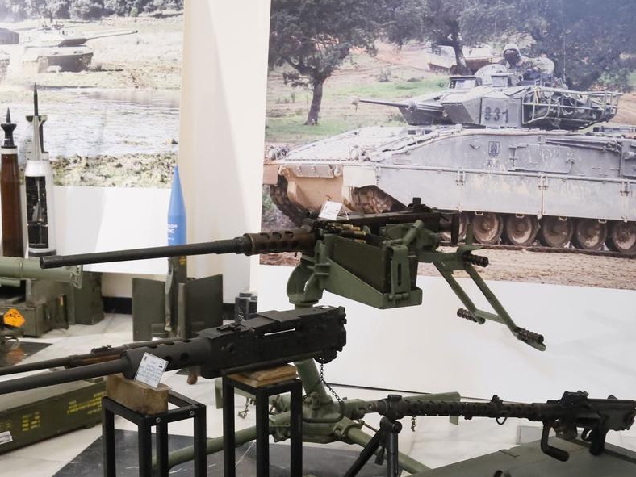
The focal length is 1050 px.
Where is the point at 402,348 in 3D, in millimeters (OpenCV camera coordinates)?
(432, 568, 5385)

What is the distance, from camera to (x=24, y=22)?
6708 millimetres

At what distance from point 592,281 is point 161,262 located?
2842mm

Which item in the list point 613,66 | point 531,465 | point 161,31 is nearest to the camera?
point 531,465

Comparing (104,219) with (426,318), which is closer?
(426,318)

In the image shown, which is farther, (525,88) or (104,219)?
(104,219)

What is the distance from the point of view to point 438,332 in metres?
5.34

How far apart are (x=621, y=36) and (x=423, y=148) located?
1085 mm

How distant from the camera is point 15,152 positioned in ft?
21.4

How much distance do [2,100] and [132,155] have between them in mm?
998

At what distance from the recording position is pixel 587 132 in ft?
17.2

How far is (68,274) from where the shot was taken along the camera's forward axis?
20.8 feet

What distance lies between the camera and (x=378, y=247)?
12.8ft

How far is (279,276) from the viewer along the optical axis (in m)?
5.57

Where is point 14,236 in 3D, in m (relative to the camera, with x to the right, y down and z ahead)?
(-1.91, -0.01, 6.55)

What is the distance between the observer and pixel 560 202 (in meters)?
5.25

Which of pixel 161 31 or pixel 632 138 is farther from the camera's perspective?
pixel 161 31

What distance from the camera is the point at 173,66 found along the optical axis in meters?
6.45

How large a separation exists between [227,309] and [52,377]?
4250 mm

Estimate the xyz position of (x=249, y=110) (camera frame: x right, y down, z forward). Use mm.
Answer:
(-425, -781, 6531)

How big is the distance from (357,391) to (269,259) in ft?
2.78

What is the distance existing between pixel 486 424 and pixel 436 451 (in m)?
0.47

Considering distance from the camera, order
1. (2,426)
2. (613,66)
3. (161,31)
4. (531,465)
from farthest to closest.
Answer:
(161,31)
(613,66)
(2,426)
(531,465)
